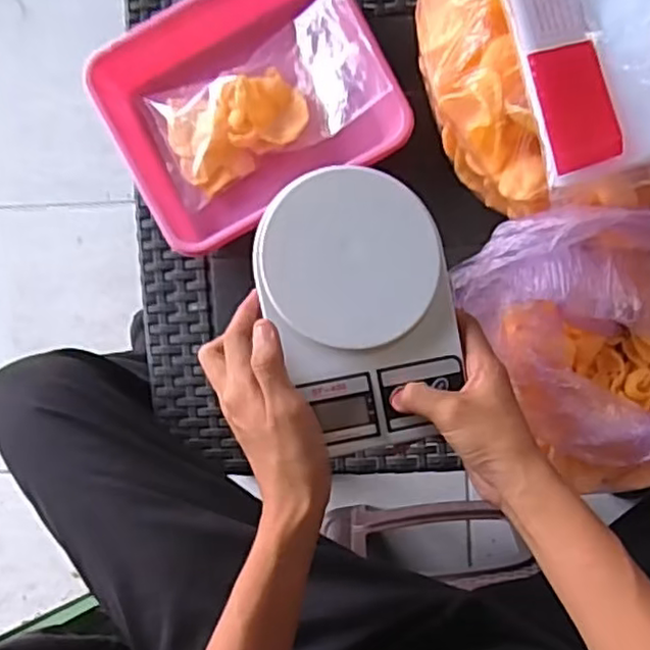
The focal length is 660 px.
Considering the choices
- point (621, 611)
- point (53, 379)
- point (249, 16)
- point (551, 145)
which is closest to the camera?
point (621, 611)

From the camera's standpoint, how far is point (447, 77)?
0.505 meters

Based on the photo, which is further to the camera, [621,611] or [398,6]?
[398,6]

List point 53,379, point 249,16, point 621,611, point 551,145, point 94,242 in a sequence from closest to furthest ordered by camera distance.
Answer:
point 621,611
point 551,145
point 53,379
point 249,16
point 94,242

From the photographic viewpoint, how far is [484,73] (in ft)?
1.587

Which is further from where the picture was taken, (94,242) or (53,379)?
(94,242)

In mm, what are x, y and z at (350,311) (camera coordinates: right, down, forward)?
(20, -5, 447)

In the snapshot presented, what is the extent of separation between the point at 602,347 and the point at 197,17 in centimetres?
42.2

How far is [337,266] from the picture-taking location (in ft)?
1.471

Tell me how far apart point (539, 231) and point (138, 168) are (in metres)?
0.331

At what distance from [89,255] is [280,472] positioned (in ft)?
2.621

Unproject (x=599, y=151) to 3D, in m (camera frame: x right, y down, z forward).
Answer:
(0.181, -0.109, 0.441)

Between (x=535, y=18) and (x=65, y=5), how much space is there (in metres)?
0.907

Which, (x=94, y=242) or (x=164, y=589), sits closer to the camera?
(x=164, y=589)

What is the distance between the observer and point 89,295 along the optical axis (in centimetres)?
110.0

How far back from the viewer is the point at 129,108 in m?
0.610

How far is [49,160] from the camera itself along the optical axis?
1158 mm

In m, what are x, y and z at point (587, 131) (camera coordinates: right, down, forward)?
(0.171, -0.121, 0.439)

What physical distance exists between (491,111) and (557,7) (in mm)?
72

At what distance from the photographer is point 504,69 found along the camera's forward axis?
1.591 feet

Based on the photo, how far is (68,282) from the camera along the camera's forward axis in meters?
1.092

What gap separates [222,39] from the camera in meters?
0.620

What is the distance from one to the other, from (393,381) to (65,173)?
86.9 cm
